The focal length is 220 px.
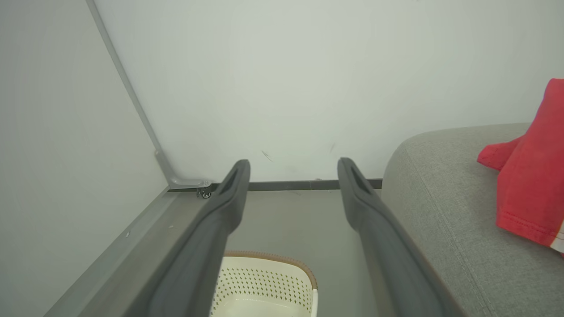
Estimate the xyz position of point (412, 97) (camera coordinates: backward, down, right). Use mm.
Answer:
(-685, -189, 404)

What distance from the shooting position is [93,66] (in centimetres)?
73.9

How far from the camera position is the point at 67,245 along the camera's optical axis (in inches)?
24.92

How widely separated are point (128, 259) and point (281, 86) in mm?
838

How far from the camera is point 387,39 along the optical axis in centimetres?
61.7

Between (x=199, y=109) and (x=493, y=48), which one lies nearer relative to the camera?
(x=493, y=48)

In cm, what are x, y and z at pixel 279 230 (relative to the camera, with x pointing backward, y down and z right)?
(-78.7, 25.6, -1.0)

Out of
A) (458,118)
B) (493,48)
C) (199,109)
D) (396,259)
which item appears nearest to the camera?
(396,259)

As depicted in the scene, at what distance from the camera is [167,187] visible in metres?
1.033

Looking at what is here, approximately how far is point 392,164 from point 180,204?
0.914 m

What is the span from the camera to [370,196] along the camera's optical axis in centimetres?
8.5

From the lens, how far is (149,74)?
831 millimetres

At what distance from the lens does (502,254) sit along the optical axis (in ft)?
0.749

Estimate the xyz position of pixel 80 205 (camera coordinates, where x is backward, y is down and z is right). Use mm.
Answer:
(-676, 149, -637)

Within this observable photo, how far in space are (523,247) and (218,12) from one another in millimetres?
837

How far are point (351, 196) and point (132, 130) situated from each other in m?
1.015

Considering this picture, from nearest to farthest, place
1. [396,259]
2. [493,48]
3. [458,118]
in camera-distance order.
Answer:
[396,259], [493,48], [458,118]

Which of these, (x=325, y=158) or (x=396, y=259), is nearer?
(x=396, y=259)

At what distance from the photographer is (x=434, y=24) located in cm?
57.5

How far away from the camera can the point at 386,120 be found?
74.0cm

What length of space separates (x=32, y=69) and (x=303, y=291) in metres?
0.923

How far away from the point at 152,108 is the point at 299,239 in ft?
2.560

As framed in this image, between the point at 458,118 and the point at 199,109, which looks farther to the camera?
the point at 199,109
